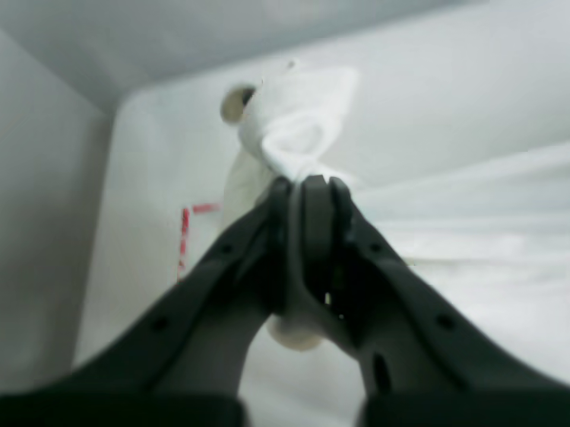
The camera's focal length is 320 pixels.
The surface at (212, 294) is how far from the camera? No need to be exact.
7 centimetres
Guess how far the surface at (293, 371) is from the lens. No need to be exact.
36 centimetres
How far from the camera would you say the surface at (504, 234) is? No need to be exact.
32 centimetres
The surface at (503, 214) to the surface at (409, 363), how far? No need to be exact.
33 centimetres
